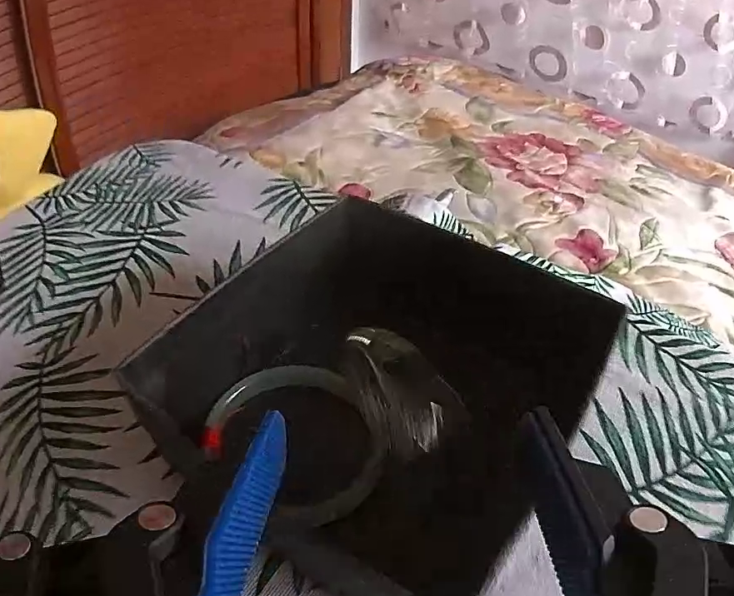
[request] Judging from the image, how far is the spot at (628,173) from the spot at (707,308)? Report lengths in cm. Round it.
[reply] 43 centimetres
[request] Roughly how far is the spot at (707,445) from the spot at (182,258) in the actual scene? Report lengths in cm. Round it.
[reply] 29 centimetres
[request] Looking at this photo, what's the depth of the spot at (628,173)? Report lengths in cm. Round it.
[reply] 97 centimetres
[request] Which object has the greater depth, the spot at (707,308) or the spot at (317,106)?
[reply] the spot at (317,106)
